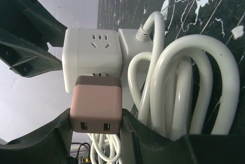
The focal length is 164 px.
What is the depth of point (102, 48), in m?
0.158
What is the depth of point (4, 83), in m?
0.660
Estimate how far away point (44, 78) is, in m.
0.678
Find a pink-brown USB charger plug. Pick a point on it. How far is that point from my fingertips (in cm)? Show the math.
Where the fingertips would meet: at (96, 112), depth ≈ 14.9 cm
Pink-brown USB charger plug: at (96, 102), depth ≈ 12.6 cm
Forward = object depth - fingertip depth = 12.6 - 14.9 = -2.3 cm
Right of the fingertips ≈ 0.1 cm
Down from the fingertips ≈ -1.0 cm
Total distance = √(forward² + right² + down²) = √((-2.3)² + 0.1² + (-1.0)²) = 2.5 cm
